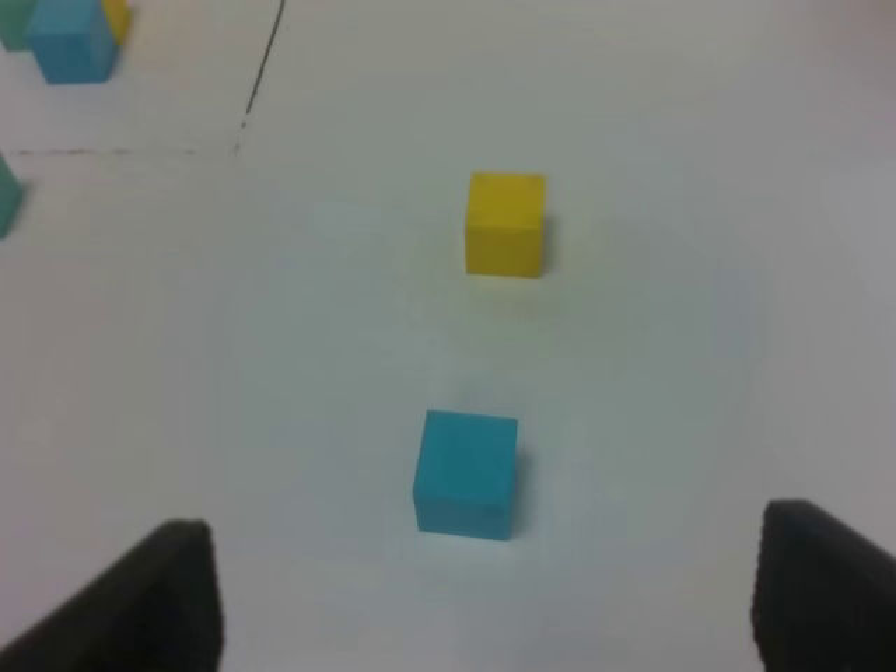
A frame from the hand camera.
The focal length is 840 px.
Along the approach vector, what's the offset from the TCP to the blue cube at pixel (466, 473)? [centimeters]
around 19.6 centimeters
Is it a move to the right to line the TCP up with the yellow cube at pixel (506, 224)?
yes
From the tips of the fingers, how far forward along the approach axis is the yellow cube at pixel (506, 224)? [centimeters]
around 32.0 centimeters
